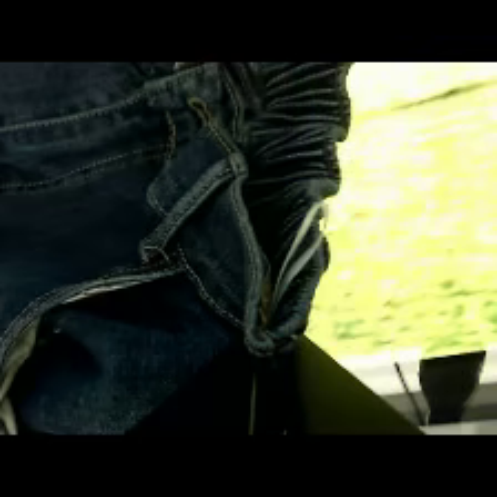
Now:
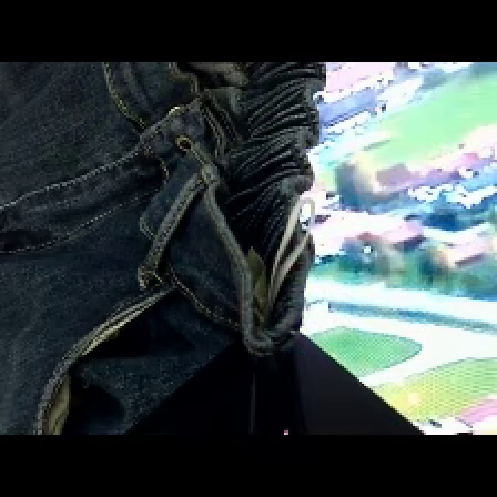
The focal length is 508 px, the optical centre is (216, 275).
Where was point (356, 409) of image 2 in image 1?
on the gripper
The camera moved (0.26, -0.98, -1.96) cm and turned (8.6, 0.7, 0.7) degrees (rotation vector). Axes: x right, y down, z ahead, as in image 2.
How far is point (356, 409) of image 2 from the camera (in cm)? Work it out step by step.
Match in image 1: it moves with the camera, so can't triangulate
Depth by eye ≈ 10.8 cm
